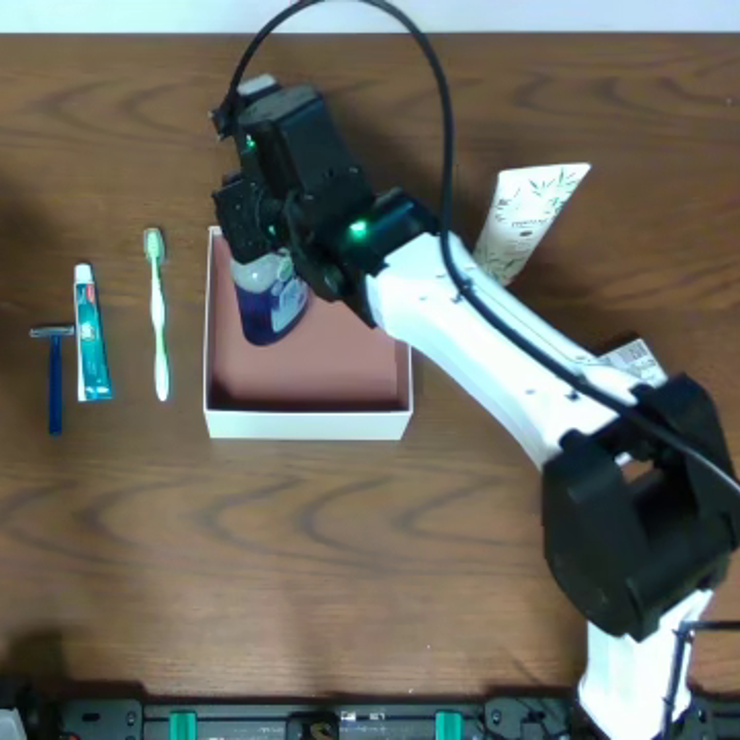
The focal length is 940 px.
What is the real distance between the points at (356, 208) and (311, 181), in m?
0.041
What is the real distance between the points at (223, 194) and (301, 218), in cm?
9.4
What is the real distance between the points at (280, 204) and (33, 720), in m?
0.429
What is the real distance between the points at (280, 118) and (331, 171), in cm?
5.0
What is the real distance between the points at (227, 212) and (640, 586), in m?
0.418
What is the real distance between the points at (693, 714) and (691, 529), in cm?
25.6
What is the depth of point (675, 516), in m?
0.501
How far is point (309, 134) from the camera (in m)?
0.620
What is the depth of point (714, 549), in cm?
49.9
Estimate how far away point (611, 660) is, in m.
0.600
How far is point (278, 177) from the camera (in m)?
0.653
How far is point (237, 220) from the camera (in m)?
0.755
